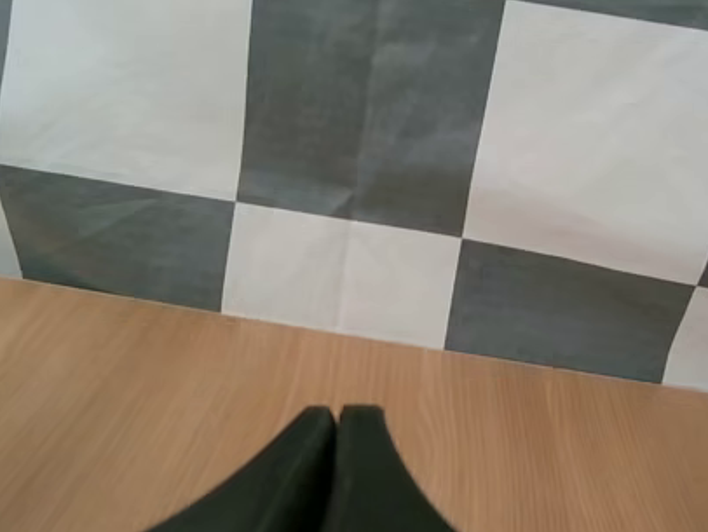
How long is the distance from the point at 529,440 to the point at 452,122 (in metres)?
0.20

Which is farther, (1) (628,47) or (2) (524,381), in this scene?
(2) (524,381)

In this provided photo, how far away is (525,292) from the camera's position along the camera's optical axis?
1.492 ft

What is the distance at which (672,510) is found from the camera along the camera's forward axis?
0.36m

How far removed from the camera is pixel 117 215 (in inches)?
18.67

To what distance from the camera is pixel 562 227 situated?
434mm

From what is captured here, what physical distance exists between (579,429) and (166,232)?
0.988 ft

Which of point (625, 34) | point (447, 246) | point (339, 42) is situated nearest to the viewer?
point (625, 34)

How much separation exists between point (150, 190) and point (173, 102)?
2.45 inches

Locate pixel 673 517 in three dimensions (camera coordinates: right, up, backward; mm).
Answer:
(172, -136, -351)

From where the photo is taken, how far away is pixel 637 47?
38.8cm

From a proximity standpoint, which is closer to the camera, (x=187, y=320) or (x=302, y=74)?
(x=302, y=74)

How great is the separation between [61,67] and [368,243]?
0.23m

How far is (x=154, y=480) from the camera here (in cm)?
34.2

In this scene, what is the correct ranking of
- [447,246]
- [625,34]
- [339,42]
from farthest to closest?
[447,246] → [339,42] → [625,34]

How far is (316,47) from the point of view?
43.0 centimetres

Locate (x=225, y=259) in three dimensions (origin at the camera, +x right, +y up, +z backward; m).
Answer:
(-0.087, 0.005, -0.475)

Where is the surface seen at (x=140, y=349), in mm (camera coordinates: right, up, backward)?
(-131, -52, -434)

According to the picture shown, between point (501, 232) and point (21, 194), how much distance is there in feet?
1.06

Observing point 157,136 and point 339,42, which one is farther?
point 157,136

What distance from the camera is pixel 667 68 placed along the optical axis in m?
0.39

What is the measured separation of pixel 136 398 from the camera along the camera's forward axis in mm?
394

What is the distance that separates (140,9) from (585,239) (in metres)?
0.32
